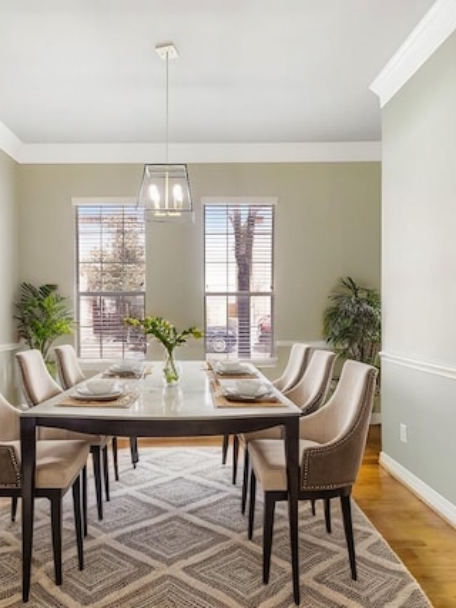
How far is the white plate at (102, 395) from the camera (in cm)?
254.1
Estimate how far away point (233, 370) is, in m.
3.369
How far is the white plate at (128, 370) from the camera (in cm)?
351.4
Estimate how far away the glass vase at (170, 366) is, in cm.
295.1
